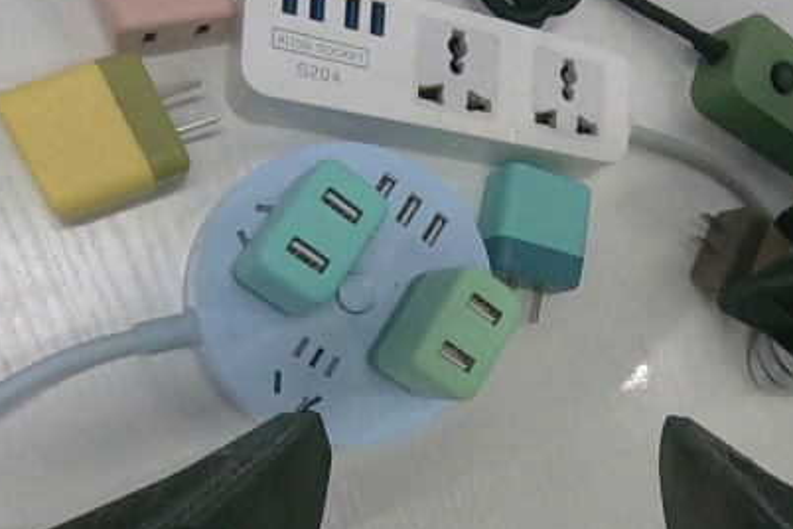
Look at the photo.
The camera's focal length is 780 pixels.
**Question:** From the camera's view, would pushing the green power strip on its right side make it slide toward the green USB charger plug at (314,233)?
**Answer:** yes

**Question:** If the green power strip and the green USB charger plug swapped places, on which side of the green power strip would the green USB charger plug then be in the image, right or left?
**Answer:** right

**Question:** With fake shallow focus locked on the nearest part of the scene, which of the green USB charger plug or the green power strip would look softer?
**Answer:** the green power strip

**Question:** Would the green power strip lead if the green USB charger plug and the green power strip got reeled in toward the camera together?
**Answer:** no

